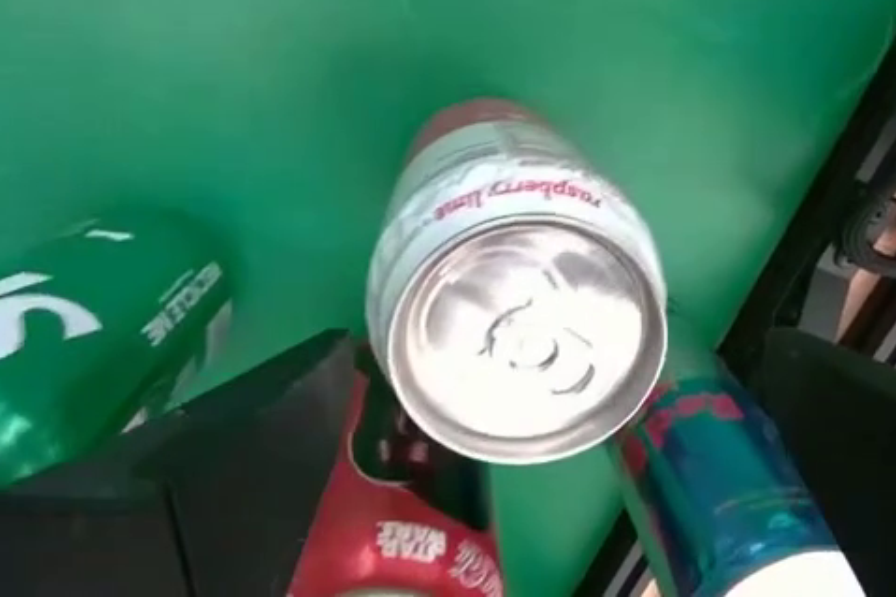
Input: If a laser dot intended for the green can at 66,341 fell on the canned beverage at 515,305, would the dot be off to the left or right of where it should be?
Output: right
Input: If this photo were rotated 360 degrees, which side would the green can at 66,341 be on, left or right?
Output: left
